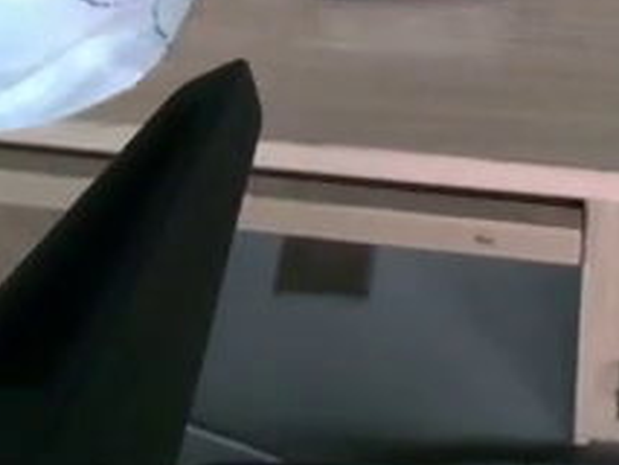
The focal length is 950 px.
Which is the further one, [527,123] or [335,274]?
[335,274]

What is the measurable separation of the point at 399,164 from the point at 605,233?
130 mm

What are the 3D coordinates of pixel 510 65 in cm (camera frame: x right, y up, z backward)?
(9.6, 8.1, -45.2)

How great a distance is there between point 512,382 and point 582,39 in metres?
0.710

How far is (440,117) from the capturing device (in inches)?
17.57

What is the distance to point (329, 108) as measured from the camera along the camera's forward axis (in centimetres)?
46.1

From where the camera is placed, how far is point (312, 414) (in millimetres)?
1141

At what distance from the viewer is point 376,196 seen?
54.9 cm

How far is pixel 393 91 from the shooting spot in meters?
0.458

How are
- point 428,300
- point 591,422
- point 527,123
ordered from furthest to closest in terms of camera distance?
point 428,300
point 591,422
point 527,123

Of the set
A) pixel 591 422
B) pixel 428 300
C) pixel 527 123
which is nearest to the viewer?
pixel 527 123

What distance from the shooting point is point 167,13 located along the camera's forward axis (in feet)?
1.606

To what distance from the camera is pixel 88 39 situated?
46.7cm

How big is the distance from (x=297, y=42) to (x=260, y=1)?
0.035 metres

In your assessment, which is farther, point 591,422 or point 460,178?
point 591,422

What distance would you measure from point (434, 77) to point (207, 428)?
2.584ft

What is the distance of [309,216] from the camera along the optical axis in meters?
0.579

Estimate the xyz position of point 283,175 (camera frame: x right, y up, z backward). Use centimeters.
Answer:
(-1.4, 3.4, -57.5)

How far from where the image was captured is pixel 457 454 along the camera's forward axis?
1080mm

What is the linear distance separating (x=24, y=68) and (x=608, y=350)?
0.447m

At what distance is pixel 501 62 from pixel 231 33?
13.7 centimetres

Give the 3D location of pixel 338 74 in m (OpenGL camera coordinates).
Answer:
(0.014, 0.077, -0.469)

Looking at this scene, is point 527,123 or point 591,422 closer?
point 527,123
